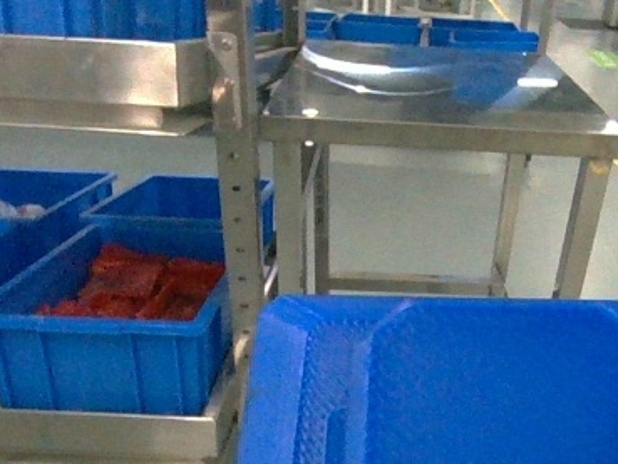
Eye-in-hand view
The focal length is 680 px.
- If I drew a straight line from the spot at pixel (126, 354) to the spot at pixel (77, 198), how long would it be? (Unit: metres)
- About 0.760 m.
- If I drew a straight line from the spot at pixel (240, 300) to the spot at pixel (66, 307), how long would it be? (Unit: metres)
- About 0.333 m.
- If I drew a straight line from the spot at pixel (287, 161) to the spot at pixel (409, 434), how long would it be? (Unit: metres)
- About 0.994 m.
